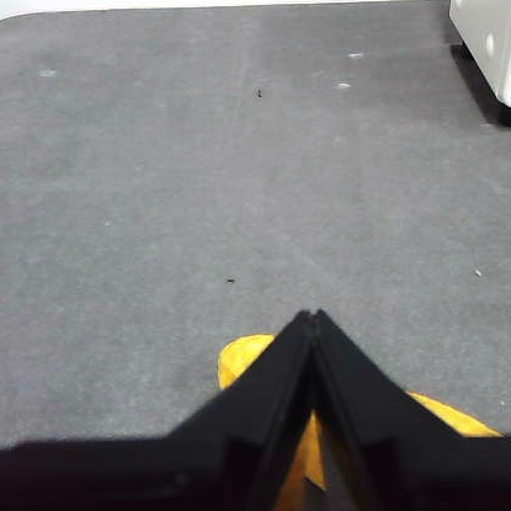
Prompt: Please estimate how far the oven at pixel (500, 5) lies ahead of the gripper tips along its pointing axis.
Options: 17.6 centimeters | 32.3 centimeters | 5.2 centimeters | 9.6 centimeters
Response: 32.3 centimeters

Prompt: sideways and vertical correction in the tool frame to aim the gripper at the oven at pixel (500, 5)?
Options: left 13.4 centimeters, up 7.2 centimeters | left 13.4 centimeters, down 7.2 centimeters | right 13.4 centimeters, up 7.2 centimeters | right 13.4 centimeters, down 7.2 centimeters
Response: right 13.4 centimeters, up 7.2 centimeters

